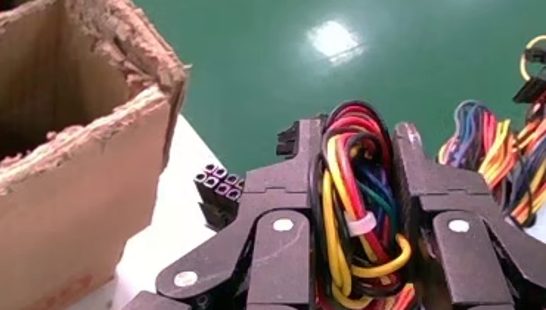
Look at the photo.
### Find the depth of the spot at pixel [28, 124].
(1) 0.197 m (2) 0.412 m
2

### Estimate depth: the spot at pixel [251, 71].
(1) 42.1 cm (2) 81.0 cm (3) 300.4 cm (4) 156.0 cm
4

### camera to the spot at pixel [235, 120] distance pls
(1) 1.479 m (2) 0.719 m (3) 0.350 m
1

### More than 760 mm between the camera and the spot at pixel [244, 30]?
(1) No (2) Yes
2

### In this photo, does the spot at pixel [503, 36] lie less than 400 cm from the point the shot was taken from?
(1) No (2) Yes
2

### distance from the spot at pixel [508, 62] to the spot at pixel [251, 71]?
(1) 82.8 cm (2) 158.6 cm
1

